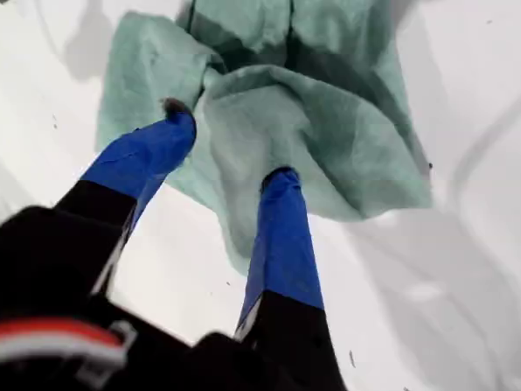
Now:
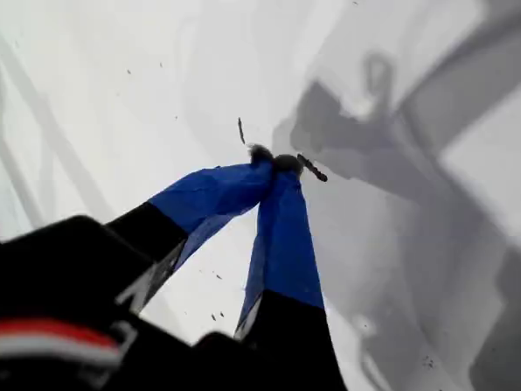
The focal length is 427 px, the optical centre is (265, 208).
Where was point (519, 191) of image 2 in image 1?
out of view
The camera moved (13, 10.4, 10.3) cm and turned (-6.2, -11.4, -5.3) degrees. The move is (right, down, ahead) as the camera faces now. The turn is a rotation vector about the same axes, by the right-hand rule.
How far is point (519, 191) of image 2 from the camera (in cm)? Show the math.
Same point in image 1: out of view, so can't triangulate
Estimated depth ≈ 13.4 cm
